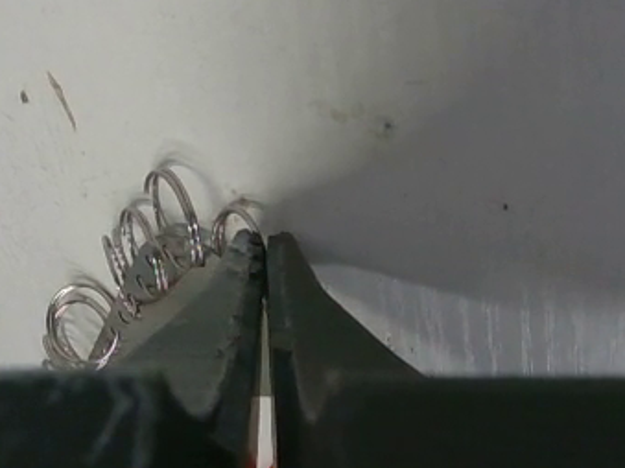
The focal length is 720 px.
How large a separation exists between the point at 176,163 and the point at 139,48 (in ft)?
0.09

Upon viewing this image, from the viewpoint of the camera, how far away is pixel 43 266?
0.22 m

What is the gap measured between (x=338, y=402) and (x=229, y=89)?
10.8 centimetres

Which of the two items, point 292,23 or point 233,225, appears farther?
point 233,225

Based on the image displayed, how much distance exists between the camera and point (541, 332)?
125 millimetres

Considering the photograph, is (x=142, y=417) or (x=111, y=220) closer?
(x=142, y=417)

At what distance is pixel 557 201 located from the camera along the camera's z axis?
110 mm

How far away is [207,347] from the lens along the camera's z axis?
0.09 meters

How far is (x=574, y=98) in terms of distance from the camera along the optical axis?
3.94 inches

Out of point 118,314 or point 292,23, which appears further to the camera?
point 118,314

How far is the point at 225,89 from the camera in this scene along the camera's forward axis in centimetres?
13.7

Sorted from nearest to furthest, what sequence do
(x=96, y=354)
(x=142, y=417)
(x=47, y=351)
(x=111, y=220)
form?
(x=142, y=417) < (x=111, y=220) < (x=96, y=354) < (x=47, y=351)

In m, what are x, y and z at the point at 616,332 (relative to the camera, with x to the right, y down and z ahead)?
(0.047, 0.015, 0.116)

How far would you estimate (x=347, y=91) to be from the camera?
12.1 cm

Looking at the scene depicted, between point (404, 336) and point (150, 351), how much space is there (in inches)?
2.70

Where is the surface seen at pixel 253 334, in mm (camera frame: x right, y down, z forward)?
(-8, 13, 93)

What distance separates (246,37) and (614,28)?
2.47 inches

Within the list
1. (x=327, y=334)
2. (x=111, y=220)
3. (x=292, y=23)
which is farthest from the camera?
(x=111, y=220)

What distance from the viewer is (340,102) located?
4.85 inches

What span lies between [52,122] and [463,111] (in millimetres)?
112

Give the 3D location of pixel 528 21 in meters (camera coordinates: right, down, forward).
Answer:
(0.030, -0.029, 0.098)

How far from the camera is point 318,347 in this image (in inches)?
3.50

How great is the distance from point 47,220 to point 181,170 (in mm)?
68
